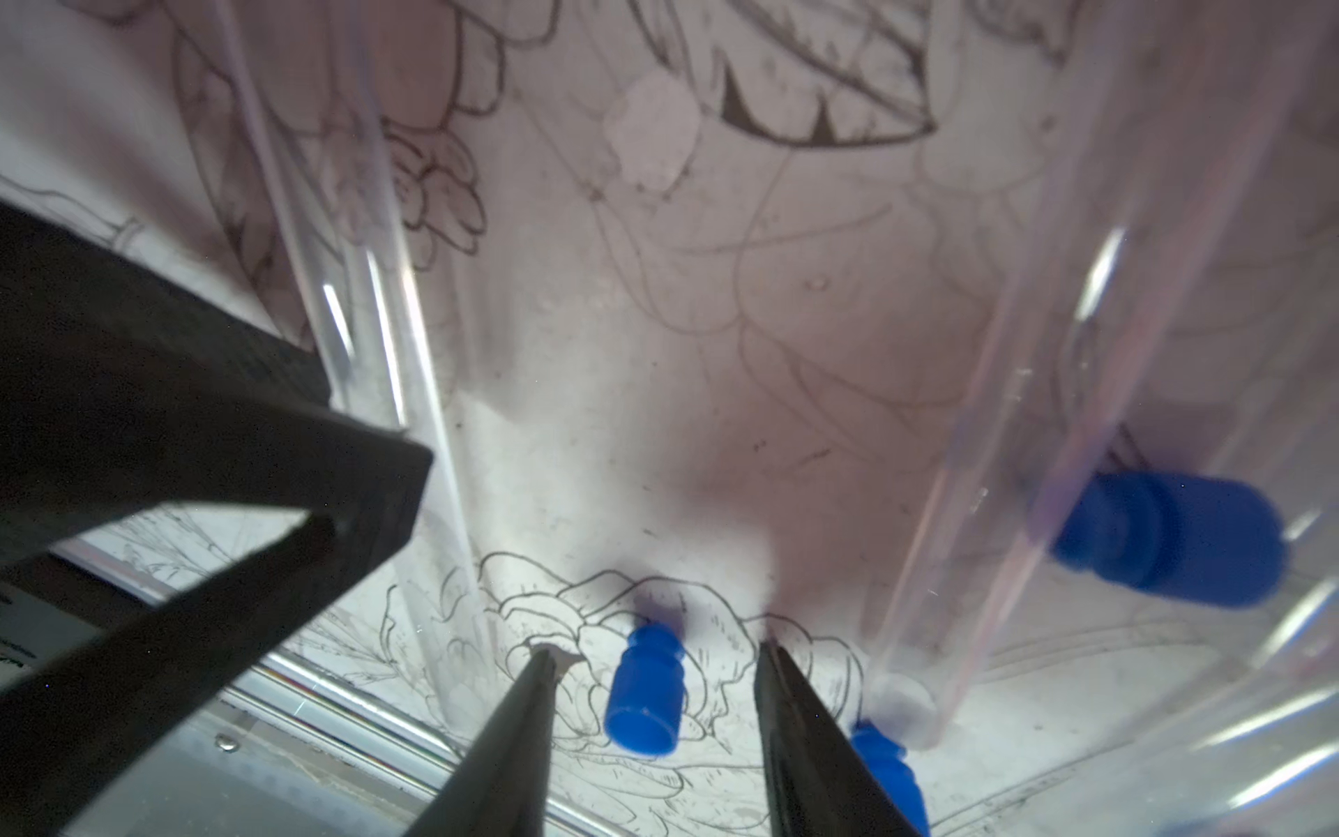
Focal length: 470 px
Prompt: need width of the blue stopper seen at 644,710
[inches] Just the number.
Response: 0.6

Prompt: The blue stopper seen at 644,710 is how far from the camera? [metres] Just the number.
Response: 0.088

